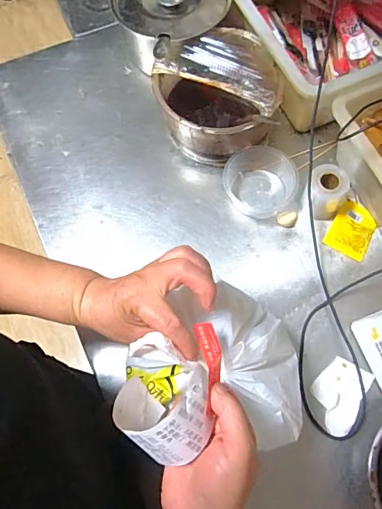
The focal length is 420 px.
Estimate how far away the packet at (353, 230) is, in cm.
59.4
